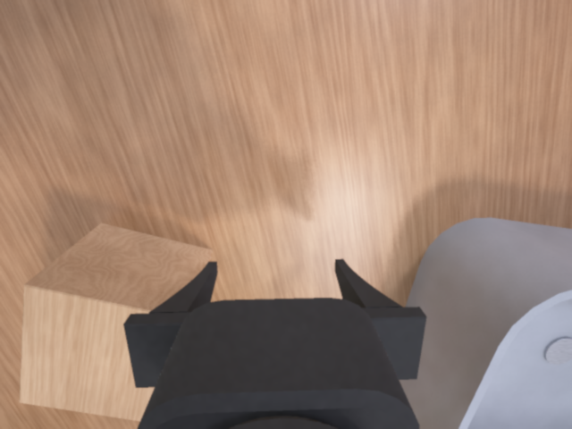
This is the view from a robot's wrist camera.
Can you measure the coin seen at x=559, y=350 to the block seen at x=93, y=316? 11.1 in.
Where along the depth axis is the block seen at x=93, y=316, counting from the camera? 4.9 in.
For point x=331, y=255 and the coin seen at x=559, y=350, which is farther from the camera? The coin seen at x=559, y=350.
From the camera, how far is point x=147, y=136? 6.3 in.
